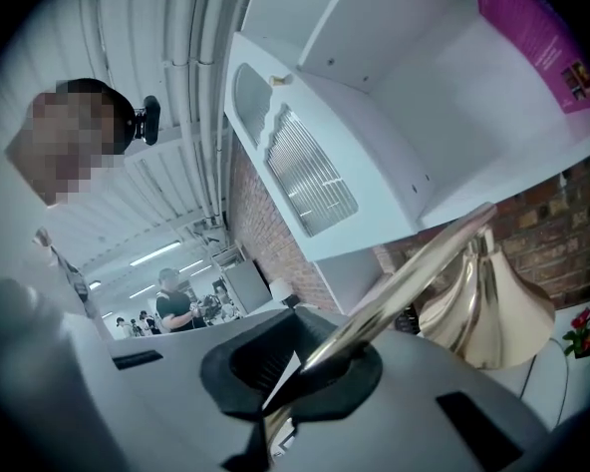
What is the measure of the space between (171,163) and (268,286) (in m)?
2.325

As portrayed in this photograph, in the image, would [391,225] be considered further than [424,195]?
No

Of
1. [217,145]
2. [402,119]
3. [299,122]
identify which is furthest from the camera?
[217,145]

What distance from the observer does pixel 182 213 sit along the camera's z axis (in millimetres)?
2613

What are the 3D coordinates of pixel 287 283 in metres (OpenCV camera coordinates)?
(-0.075, 0.479, 1.468)

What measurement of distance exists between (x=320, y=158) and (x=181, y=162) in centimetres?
216.7

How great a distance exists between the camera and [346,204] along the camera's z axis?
0.236 m

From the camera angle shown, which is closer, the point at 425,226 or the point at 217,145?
the point at 425,226

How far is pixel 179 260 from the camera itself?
3.171 metres

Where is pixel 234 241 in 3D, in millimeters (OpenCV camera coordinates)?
(-1365, 138, 3278)

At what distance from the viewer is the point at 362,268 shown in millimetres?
475

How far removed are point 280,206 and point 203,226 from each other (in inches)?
137.77

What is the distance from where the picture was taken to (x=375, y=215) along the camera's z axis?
19.4 cm

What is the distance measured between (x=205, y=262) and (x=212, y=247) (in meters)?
0.426

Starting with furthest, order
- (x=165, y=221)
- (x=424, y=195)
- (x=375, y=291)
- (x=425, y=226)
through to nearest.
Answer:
(x=165, y=221)
(x=375, y=291)
(x=424, y=195)
(x=425, y=226)

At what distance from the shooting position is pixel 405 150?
0.230 metres

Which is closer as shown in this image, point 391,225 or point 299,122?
point 391,225

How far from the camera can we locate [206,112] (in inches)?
33.77

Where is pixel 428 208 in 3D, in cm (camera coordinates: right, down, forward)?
(18.9, -3.9, 17.1)

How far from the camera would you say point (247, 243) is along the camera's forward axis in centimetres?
252.0

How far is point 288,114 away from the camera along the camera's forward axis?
241 mm

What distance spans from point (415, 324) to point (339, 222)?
528 mm

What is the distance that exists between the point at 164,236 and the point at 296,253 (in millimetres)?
2990
